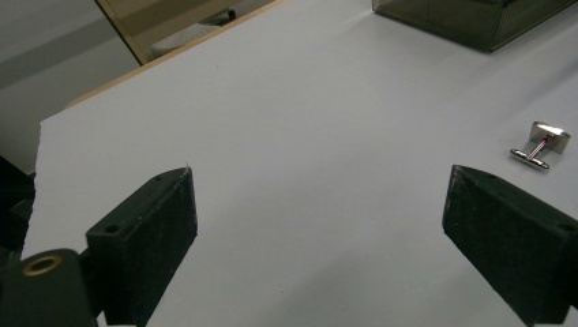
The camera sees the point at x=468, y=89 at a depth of 20 cm.
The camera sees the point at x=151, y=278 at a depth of 7 cm.
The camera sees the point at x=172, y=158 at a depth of 23 cm.
